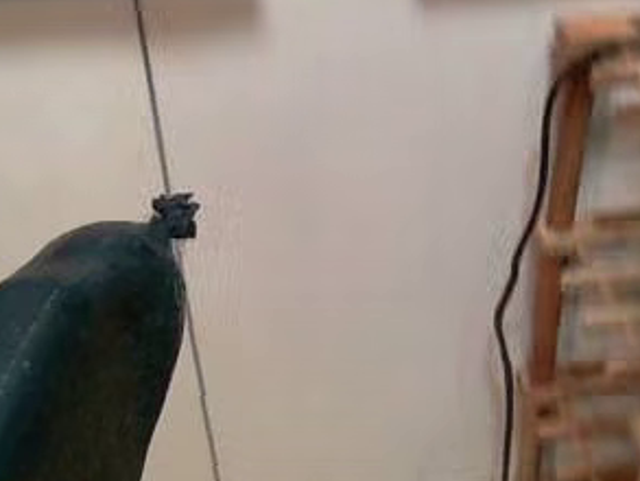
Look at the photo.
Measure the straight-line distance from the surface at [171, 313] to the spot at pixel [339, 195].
59.8 cm
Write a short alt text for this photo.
A dark rounded object with a knobbly tip in front of a pale surface, with a brown rack and a black cord on the right.
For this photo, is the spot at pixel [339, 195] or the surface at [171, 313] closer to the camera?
the surface at [171, 313]
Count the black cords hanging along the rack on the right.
One cord.
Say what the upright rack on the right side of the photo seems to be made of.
It seems to be made of brown wood.
